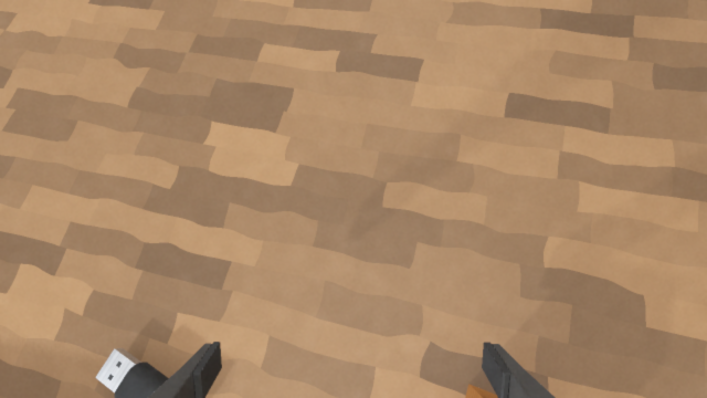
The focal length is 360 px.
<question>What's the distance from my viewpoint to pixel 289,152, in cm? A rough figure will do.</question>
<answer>17cm</answer>
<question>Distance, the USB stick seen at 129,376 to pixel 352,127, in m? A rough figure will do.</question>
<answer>0.13m</answer>
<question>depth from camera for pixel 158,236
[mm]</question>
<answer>162mm</answer>
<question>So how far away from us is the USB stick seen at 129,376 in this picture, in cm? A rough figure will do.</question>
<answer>13cm</answer>
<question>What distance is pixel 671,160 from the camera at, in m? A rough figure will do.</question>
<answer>0.14m</answer>
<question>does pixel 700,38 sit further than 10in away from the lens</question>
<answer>no</answer>
